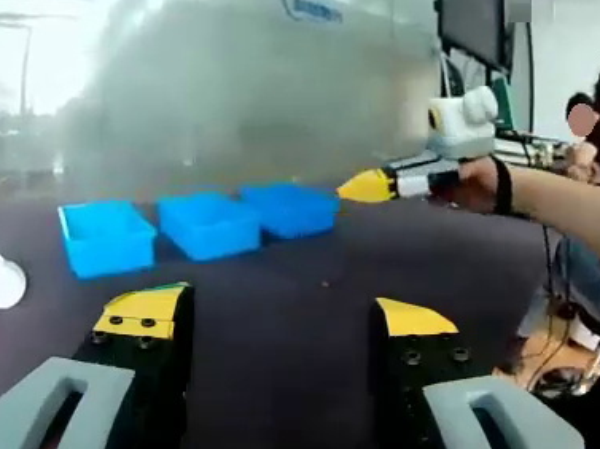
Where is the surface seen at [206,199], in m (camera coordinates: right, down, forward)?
(-0.167, -0.041, 0.586)

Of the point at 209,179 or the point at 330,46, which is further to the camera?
the point at 330,46

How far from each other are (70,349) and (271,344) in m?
0.197

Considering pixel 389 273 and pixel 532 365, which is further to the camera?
pixel 532 365

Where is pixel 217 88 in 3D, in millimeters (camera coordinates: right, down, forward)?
(-196, -316, 732)

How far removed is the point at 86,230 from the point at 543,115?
9.326 ft

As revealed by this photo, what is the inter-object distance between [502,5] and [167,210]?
1.219 metres

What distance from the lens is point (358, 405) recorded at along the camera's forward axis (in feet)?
0.787

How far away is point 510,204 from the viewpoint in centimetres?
35.4

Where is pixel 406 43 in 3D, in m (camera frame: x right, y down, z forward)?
(0.421, -0.669, 1.110)

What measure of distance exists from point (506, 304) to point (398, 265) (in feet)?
0.617

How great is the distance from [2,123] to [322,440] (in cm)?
73.8

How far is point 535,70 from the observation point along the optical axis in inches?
76.64

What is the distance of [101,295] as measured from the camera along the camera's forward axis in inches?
14.15

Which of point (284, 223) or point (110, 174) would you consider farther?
point (110, 174)

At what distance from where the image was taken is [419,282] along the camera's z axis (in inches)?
17.72

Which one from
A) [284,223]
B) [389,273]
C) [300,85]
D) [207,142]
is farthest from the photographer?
[300,85]

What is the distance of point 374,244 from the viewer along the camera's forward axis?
606 mm

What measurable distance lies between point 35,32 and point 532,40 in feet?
9.662

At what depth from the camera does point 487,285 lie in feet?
1.370

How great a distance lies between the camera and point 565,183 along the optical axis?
1.005 feet

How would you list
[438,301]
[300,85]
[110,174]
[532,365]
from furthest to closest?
[532,365], [300,85], [110,174], [438,301]

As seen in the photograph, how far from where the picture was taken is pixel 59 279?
0.368 m
